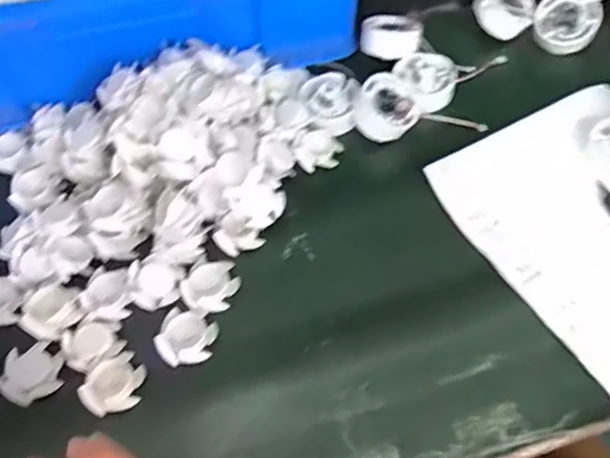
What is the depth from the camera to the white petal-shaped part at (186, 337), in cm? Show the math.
Edge pixels: (153, 338), (216, 338)
Physical size across the view ≈ 4.5 cm
Apparent size = 216 - 153 = 63 px
Focal length ≈ 590 px
Distance from the camera = focal length × physical size / apparent size = 590 × 4.5 / 63 = 42.1 cm
